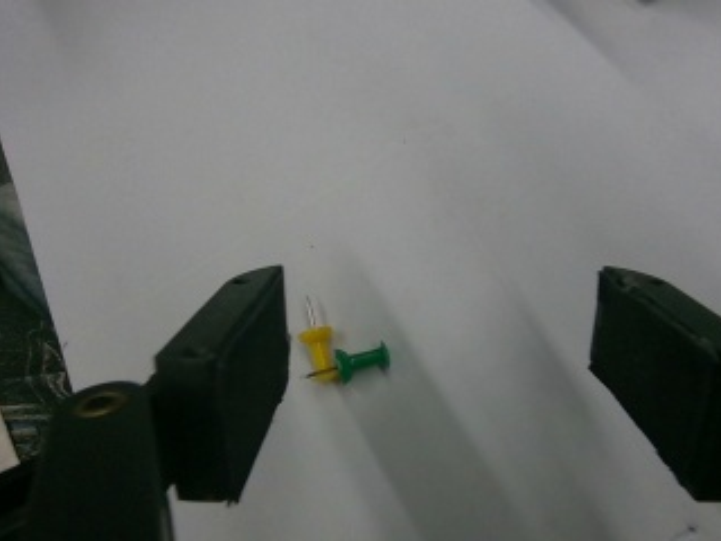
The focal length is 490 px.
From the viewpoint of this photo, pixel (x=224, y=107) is 0.167 m away.
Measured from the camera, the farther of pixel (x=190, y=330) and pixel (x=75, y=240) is pixel (x=75, y=240).
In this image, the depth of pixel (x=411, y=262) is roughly 0.133 m.
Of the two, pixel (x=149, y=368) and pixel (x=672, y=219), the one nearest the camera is pixel (x=672, y=219).
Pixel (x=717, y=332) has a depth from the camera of 0.066 m.
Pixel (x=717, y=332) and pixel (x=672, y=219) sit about 0.066 m from each other.
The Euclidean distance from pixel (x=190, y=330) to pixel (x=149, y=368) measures 0.079 m.
